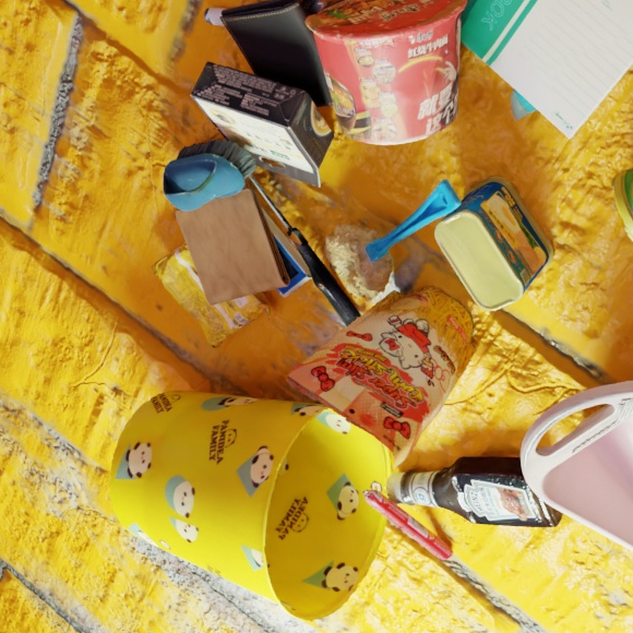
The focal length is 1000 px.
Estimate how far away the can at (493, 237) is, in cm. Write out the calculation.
Endpoints: (462, 199), (523, 293)
Actual size ~ 10.3 cm
Apparent size = sqrt((523 - 462)**2 + (293 - 199)**2) = 112 px
Distance = focal length * actual size / apparent size = 1000 * 10.3 / 112 = 92.0 cm
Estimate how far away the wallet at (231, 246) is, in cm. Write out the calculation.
Endpoints: (214, 200), (250, 294)
Actual size ~ 11.0 cm
Apparent size = sqrt((250 - 214)**2 + (294 - 200)**2) = 101 px
Distance = focal length * actual size / apparent size = 1000 * 11.0 / 101 = 108.9 cm
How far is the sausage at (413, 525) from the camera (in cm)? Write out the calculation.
Endpoints: (363, 491), (451, 558)
Actual size ~ 12.3 cm
Apparent size = sqrt((451 - 363)**2 + (558 - 491)**2) = 111 px
Distance = focal length * actual size / apparent size = 1000 * 12.3 / 111 = 110.8 cm
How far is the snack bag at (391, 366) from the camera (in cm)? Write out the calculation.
Endpoints: (445, 293), (348, 420)
Actual size ~ 15.3 cm
Apparent size = sqrt((445 - 348)**2 + (420 - 293)**2) = 160 px
Distance = focal length * actual size / apparent size = 1000 * 15.3 / 160 = 95.6 cm
